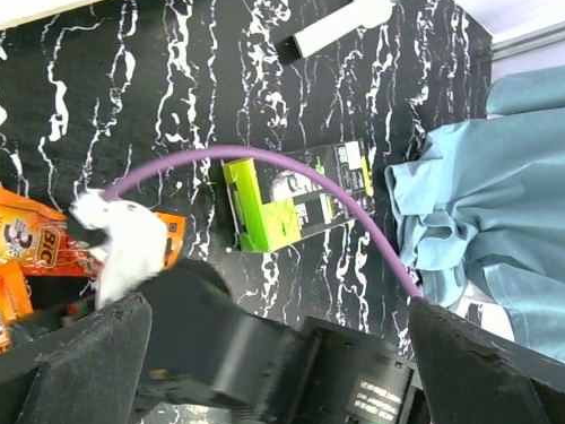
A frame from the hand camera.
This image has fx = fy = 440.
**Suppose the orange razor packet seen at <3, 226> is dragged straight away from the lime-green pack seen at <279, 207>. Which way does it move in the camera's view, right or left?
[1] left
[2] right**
[1]

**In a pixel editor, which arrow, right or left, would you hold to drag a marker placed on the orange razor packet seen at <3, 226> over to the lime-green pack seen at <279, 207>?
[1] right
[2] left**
[1]

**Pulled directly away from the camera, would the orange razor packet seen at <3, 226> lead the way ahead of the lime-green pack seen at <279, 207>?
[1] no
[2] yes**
[1]

